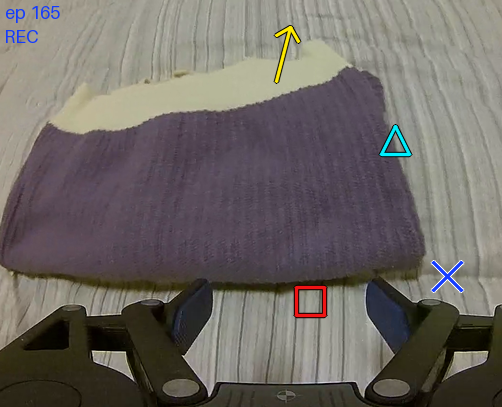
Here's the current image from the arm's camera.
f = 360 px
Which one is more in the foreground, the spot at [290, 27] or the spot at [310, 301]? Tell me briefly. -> The spot at [310, 301], it seems.
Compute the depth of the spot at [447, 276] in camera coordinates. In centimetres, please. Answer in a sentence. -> Its depth is about 26.0 cm.
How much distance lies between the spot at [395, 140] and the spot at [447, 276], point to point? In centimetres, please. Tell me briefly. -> Around 13.6 cm, point to point.
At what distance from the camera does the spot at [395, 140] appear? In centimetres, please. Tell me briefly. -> Roughly 31.9 cm.
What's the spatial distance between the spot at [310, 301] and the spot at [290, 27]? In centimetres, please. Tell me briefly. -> Looks like 33.8 cm.
